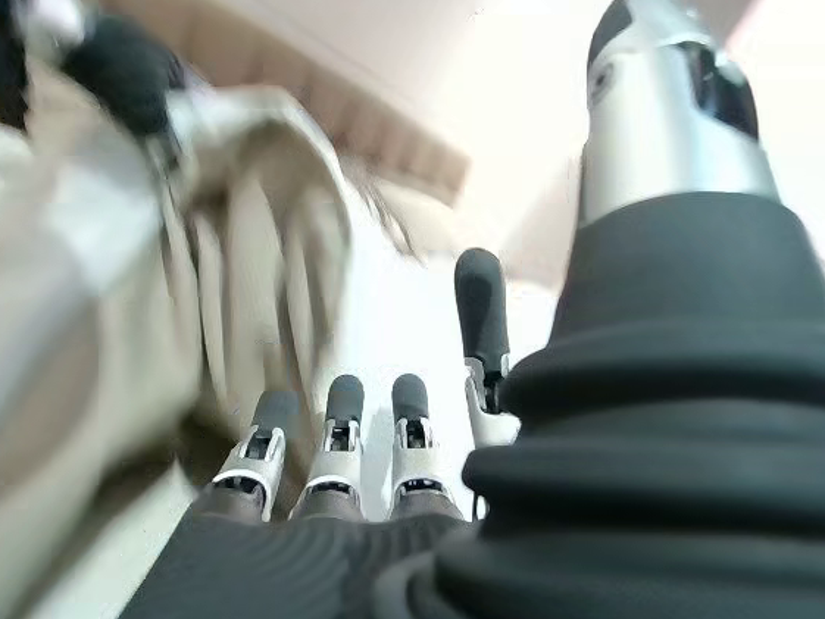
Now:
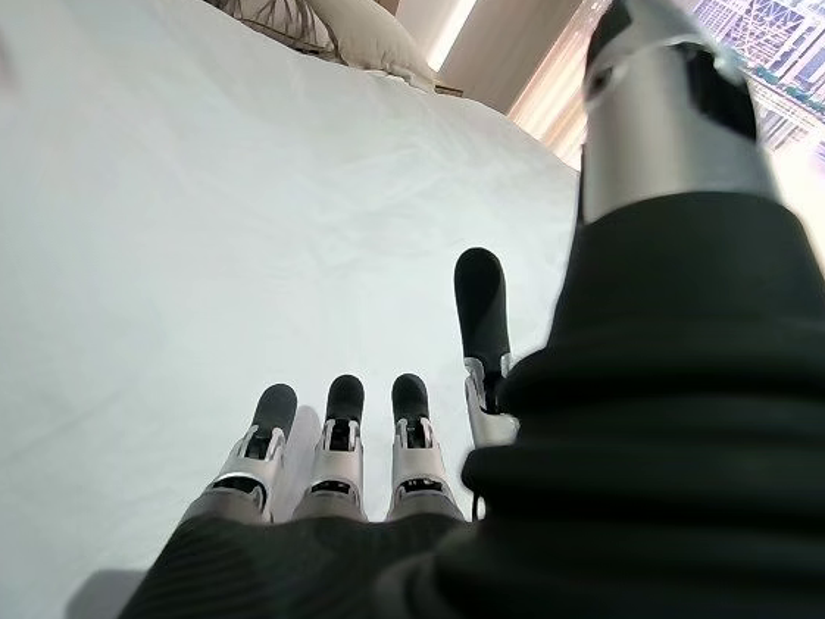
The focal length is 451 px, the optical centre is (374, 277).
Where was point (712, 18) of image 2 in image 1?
hidden
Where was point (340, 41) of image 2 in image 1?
[411, 236]
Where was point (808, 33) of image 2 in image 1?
out of view
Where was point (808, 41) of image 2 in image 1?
out of view
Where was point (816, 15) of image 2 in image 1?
out of view
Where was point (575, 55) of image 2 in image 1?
hidden
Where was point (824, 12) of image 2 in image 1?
out of view
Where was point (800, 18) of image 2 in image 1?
out of view
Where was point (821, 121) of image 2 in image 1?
out of view
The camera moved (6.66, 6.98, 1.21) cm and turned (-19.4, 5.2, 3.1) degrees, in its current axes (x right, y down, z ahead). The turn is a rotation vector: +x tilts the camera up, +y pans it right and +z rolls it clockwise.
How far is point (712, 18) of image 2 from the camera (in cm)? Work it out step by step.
Same point in image 1: hidden, so can't triangulate
Depth by eye: about 176.0 cm
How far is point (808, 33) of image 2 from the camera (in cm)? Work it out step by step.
Same point in image 1: out of view, so can't triangulate
Depth by eye: about 157.6 cm
